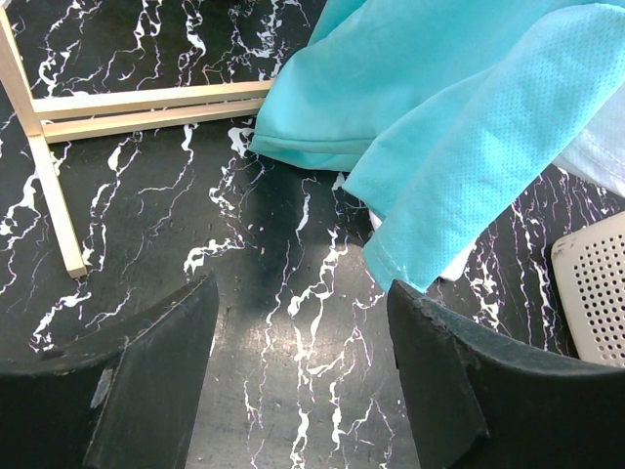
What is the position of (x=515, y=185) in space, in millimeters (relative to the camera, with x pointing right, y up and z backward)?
(82, 20, -148)

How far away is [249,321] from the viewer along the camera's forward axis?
0.358 m

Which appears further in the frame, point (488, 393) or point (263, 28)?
point (263, 28)

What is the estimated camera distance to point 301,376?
357 mm

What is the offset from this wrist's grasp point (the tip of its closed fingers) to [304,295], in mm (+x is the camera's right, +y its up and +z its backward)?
(1, -40, -238)

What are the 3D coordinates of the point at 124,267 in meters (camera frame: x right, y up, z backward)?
(-0.159, -0.026, -0.335)

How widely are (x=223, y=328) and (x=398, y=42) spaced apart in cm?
26.9

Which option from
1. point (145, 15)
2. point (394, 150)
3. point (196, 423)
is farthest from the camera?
point (145, 15)

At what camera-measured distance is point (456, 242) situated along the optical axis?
16.1 cm

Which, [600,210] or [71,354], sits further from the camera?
[600,210]

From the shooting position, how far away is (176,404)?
102 mm

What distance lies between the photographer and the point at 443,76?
0.769 feet

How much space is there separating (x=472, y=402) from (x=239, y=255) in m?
0.322

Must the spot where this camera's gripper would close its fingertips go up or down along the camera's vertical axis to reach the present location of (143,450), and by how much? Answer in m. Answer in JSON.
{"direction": "down", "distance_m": 0.027}

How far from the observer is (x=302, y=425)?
0.341 meters

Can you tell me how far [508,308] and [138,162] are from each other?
0.465 metres

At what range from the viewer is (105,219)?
34.3 cm

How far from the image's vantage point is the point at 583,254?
488 mm

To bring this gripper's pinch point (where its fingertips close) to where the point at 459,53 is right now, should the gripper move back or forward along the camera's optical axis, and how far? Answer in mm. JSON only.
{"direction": "forward", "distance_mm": 72}

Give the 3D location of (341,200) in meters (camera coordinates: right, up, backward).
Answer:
(0.042, 0.042, -0.446)

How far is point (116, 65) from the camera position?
401 mm

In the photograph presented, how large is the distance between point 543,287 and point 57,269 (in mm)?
572

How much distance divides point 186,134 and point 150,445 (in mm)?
365

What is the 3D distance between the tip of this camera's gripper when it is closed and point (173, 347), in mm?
60

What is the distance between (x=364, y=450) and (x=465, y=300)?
214 mm

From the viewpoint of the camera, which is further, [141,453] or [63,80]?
[63,80]

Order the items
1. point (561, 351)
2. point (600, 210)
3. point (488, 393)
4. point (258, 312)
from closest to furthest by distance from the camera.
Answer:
point (488, 393)
point (258, 312)
point (561, 351)
point (600, 210)
